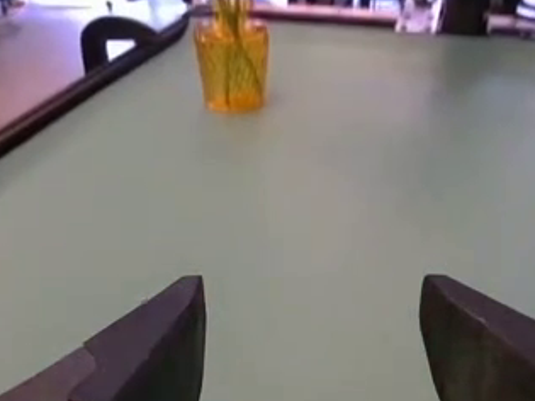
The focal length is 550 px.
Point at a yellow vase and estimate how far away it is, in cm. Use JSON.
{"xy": [231, 55], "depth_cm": 50.3}
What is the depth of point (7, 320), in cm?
30.1
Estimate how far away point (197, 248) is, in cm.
35.3
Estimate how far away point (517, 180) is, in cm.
41.5
